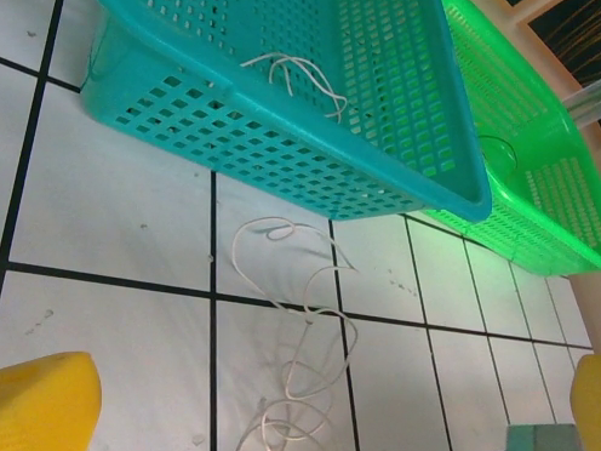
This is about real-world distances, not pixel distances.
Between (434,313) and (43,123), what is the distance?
0.316 metres

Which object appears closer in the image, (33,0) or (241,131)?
(241,131)

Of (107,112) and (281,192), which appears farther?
(281,192)

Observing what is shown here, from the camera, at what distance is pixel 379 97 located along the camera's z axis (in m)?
0.384

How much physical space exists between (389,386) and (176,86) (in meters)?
0.241

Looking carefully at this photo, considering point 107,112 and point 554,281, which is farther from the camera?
point 554,281

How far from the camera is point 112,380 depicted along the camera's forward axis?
21.3 cm

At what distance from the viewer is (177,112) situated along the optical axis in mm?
224

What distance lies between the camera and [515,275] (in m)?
0.547

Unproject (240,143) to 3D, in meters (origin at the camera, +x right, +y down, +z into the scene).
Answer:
(-0.030, -0.042, 0.245)

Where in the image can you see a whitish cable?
(299, 358)

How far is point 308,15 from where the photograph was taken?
1.437 ft

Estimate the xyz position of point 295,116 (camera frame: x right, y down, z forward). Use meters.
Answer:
(-0.002, -0.044, 0.194)

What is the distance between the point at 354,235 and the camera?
367 millimetres

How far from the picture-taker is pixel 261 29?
0.378 meters

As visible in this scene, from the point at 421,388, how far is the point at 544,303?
308 millimetres

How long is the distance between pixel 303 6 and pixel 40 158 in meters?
0.300

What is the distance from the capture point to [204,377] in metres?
0.243
